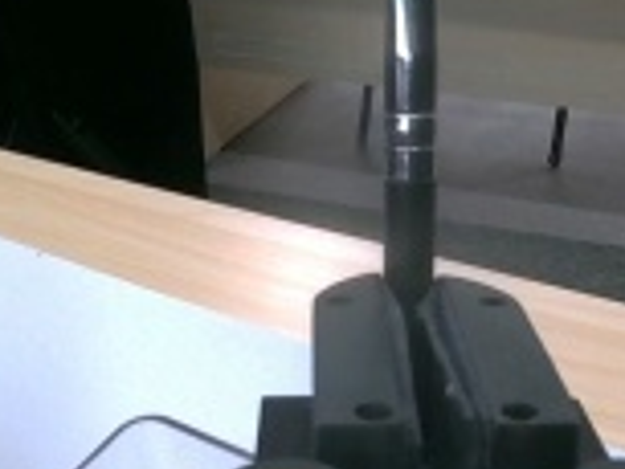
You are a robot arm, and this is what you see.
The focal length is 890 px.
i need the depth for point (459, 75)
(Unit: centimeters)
151.0 cm
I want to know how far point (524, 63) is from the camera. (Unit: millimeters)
1437 mm
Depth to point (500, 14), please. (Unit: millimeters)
1413 mm
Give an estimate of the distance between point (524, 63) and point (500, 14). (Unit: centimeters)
8.8 cm
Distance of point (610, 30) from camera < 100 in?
Yes
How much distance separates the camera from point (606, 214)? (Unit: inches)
66.2 in
